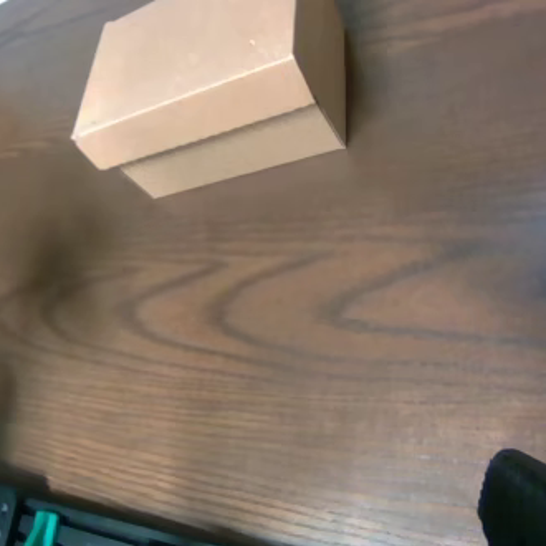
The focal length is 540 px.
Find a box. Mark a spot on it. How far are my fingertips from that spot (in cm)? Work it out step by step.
Where the fingertips would meet: at (222, 492), depth ≈ 9.5 cm
Box: at (215, 98), depth ≈ 37.4 cm
Ahead = object depth − fingertip depth = 37.4 − 9.5 = 27.9 cm
Right of the fingertips ≈ -0.5 cm
Down from the fingertips ≈ -17.2 cm
Total distance = √(ahead² + right² + down²) = √(27.9² + (-0.5)² + (-17.2)²) = 32.8 cm
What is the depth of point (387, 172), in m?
0.394
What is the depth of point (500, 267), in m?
0.329
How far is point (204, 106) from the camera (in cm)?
38.1
